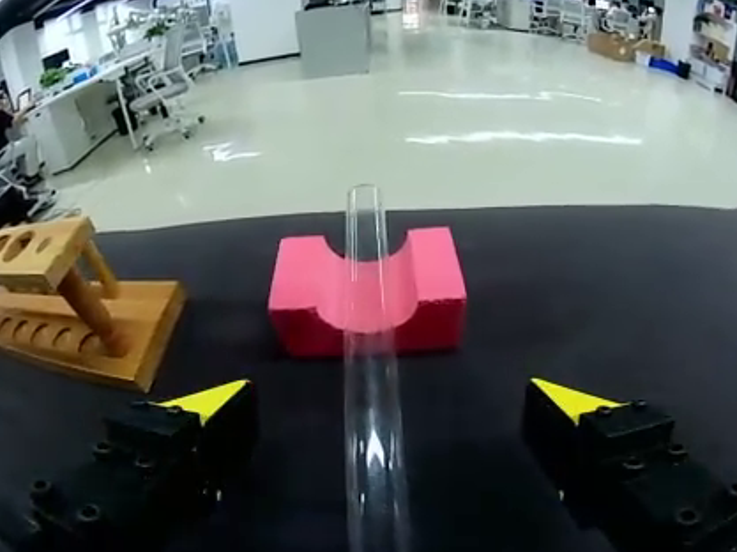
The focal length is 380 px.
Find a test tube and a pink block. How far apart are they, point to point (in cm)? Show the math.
Test tube: at (375, 439), depth ≈ 13.2 cm
Pink block: at (426, 294), depth ≈ 14.6 cm
Difference in the image plane ≈ 5.9 cm
Depth difference = 14.6 - 13.2 = 1.4 cm
Straight-line distance = √(difference in the image plane² + depth difference²) = √(5.9² + 1.4²) = 6.1 cm
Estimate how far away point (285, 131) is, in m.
2.424
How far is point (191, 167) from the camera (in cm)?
211.6
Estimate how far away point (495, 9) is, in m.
5.179
